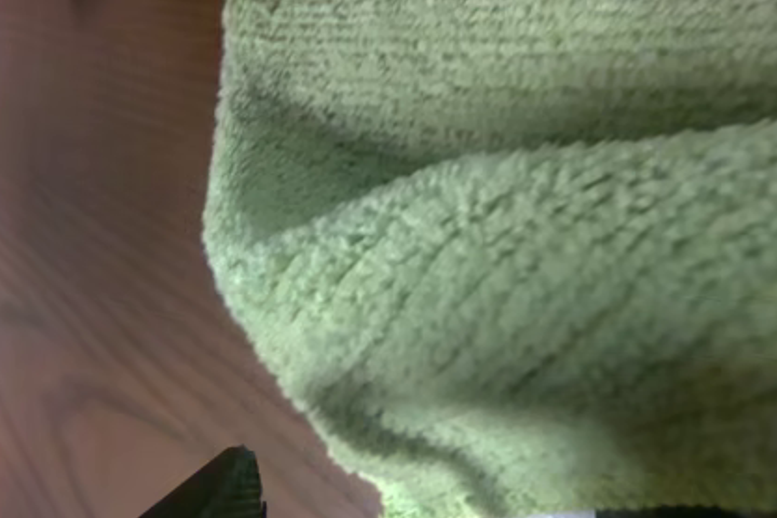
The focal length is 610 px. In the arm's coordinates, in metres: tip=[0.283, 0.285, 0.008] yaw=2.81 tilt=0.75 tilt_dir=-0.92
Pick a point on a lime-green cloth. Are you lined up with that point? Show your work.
Lime-green cloth: pixel (686, 86)
Going straight down, the gripper lands at: (439, 479)
Error right in the picture ≈ 0.034 m
Error up in the picture ≈ 0.061 m
Picture right, in the arm's axes = (cos(yaw), sin(yaw)) = (cos(2.81), sin(2.81)) = (-0.946, 0.326)
Picture up, in the arm's axes = (-sin(yaw), cos(yaw)) = (-0.326, -0.946)
Move = error right × picture right + error up × picture up = 0.034 × (-0.946, 0.326) + 0.061 × (-0.326, -0.946) = (-0.052, -0.047) m
Goal = tip + move = (0.283, 0.285) + (-0.052, -0.047) = (0.231, 0.238) m
Distance to move = √((-0.052)² + (-0.047)²) = 0.070 m
Lined up (within 0.02 m)? 0.070 ≥ 0.02, so no
